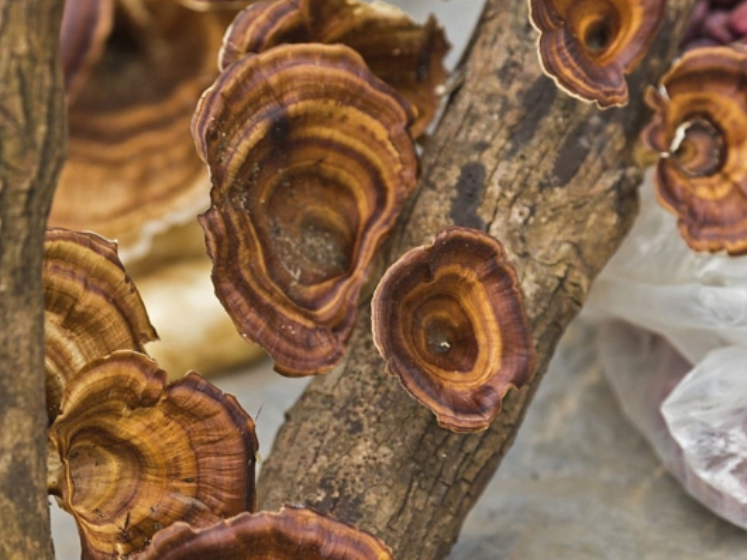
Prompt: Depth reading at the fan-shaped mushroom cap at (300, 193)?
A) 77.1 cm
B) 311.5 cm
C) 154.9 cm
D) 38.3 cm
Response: D) 38.3 cm

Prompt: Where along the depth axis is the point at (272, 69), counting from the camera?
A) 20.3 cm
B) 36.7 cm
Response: B) 36.7 cm

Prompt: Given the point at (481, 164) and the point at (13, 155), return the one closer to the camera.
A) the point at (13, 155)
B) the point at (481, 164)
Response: A) the point at (13, 155)

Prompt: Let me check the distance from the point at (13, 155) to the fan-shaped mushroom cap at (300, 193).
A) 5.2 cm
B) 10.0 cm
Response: B) 10.0 cm

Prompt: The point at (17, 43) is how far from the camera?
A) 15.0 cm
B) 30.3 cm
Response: B) 30.3 cm

